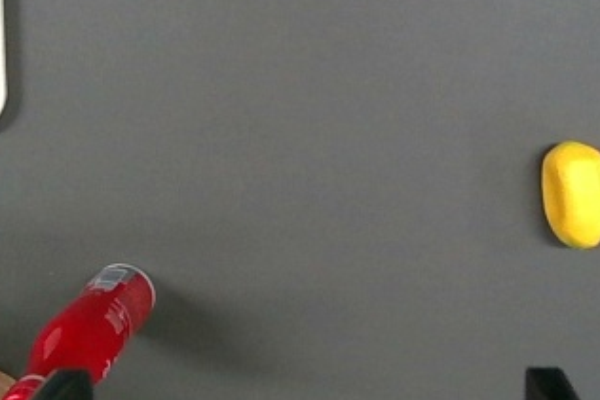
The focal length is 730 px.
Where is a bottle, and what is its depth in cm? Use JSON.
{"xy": [92, 330], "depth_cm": 47.7}
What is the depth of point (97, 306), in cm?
50.9
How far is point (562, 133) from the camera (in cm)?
58.1
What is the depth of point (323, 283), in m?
0.595
